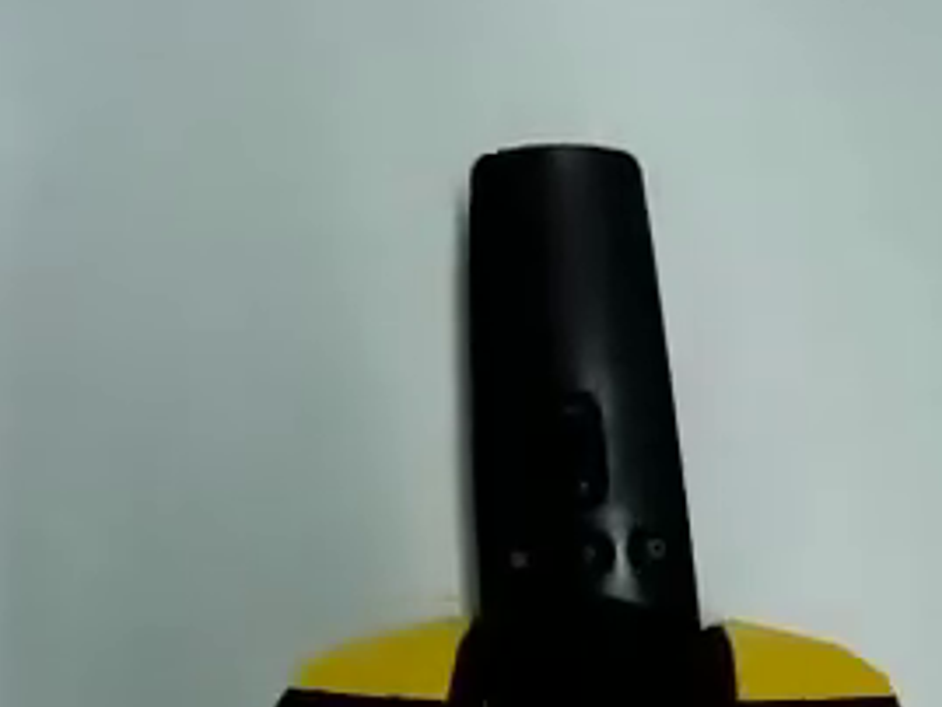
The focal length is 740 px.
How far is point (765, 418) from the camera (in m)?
0.161
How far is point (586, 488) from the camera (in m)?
0.124
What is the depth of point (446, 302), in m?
0.173
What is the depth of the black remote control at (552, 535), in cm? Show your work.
Actual size ≈ 3.7 cm
Edges: (479, 540), (689, 528)
Size in pixels = √((689 − 479)² + (540 − 528)²) = 210 px
Depth = focal length × actual size / size in pixels = 740 × 3.7 / 210 = 13.0 cm
